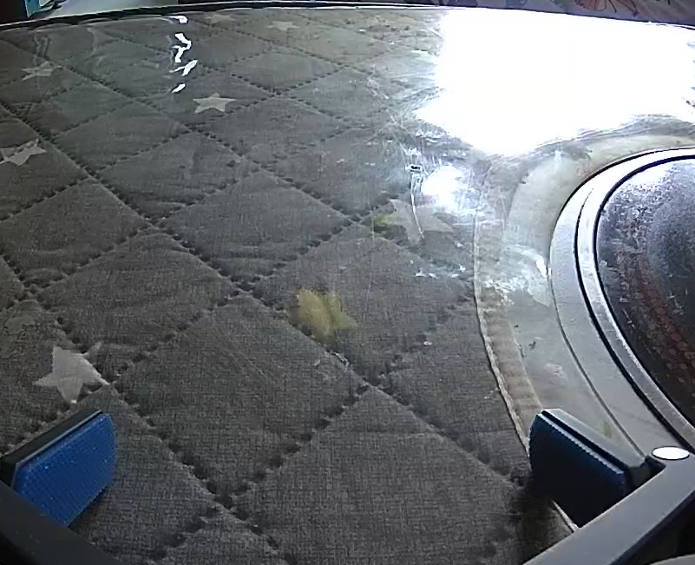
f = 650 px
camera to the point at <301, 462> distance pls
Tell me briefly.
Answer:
Looking through the camera, the point at <301, 462> is about 153 mm away.
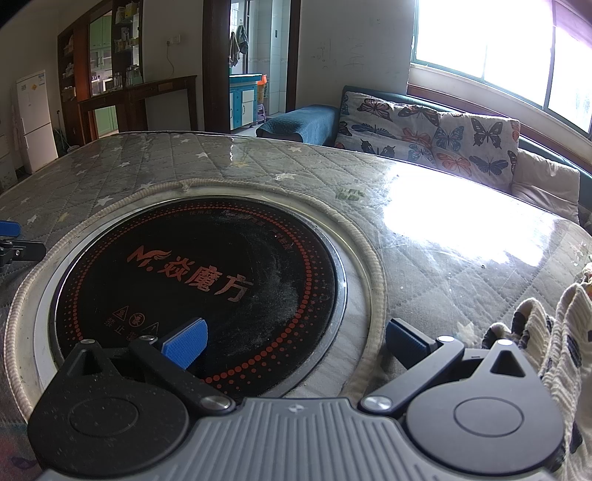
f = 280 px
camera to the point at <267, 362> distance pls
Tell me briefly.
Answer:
Looking through the camera, the point at <267, 362> is about 138 mm away.
